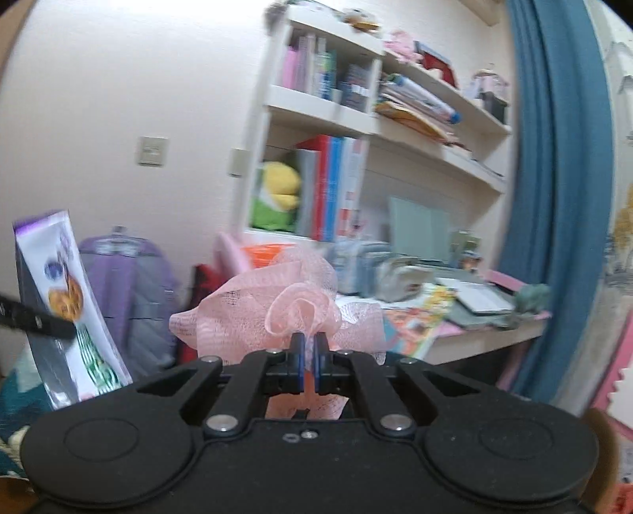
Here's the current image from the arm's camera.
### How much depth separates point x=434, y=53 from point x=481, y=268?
Approximately 29.2 centimeters

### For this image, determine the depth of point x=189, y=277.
Approximately 87.9 centimeters

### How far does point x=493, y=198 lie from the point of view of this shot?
Approximately 114.3 centimeters

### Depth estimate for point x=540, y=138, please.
Approximately 90.1 centimeters

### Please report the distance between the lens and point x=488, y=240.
Approximately 118.1 centimeters

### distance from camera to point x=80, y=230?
Approximately 70.5 centimeters

